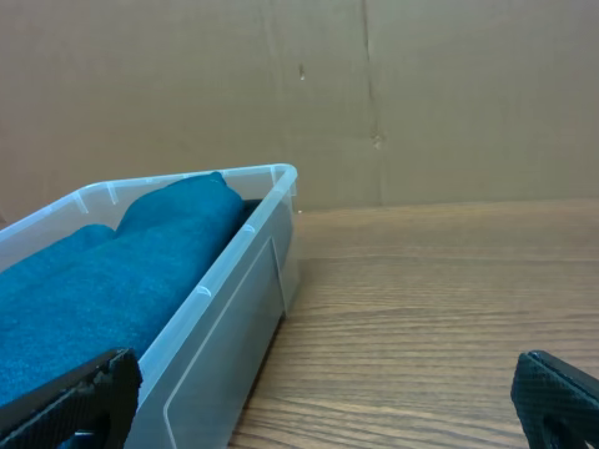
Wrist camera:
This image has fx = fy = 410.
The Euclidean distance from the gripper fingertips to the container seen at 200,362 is 7.0 inches.
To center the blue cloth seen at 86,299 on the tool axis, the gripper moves 6.0 inches to the left and 3.1 inches down.
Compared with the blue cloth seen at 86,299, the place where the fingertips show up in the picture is lower.
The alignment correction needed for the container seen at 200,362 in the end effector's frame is 3.1 inches to the left and 4.3 inches down.
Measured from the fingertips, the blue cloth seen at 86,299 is 8.7 inches away.
